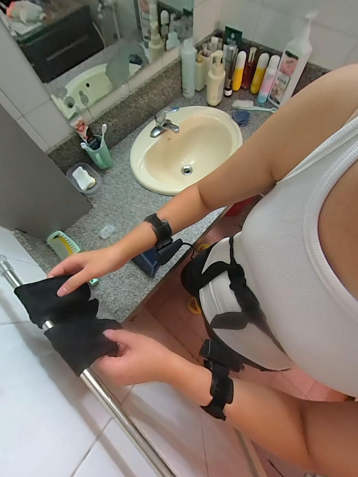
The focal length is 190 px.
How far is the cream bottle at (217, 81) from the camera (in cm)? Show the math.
Endpoints: (219, 49), (212, 106)
Physical size ≈ 26.4 cm
Apparent size = √((219 - 212)² + (106 - 49)²) = 57 px
Distance from the camera = focal length × physical size / apparent size = 190 × 26.4 / 57 = 88.0 cm
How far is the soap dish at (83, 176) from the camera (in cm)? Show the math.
Endpoints: (73, 165), (98, 193)
Physical size ≈ 15.6 cm
Apparent size = √((98 - 73)² + (193 - 165)²) = 38 px
Distance from the camera = focal length × physical size / apparent size = 190 × 15.6 / 38 = 78.0 cm
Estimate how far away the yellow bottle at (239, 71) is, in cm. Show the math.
Endpoints: (242, 50), (234, 91)
Physical size ≈ 20.7 cm
Apparent size = √((242 - 234)² + (91 - 50)²) = 42 px
Distance from the camera = focal length × physical size / apparent size = 190 × 20.7 / 42 = 93.6 cm
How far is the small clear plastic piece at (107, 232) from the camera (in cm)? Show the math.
Endpoints: (100, 237), (113, 226)
Physical size ≈ 6.5 cm
Apparent size = √((113 - 100)² + (237 - 226)²) = 17 px
Distance from the camera = focal length × physical size / apparent size = 190 × 6.5 / 17 = 72.6 cm
